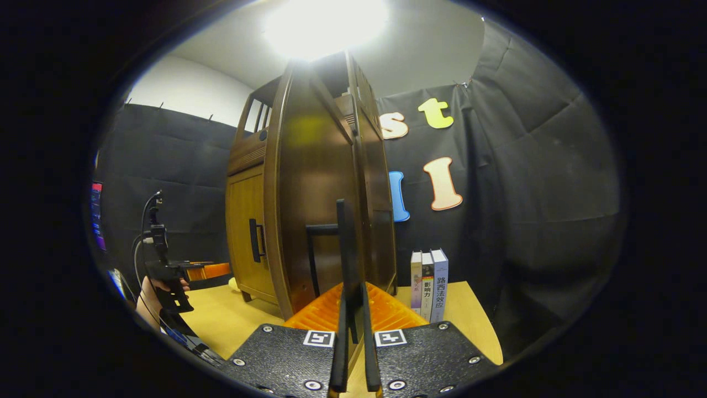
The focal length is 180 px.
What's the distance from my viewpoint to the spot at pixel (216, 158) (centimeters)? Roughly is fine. 106 centimeters
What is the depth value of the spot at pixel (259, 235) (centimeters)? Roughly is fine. 44 centimeters
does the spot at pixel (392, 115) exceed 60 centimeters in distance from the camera yep
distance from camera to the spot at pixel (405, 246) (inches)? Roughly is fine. 34 inches
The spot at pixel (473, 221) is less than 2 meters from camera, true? yep
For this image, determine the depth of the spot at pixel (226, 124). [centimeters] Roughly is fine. 114 centimeters
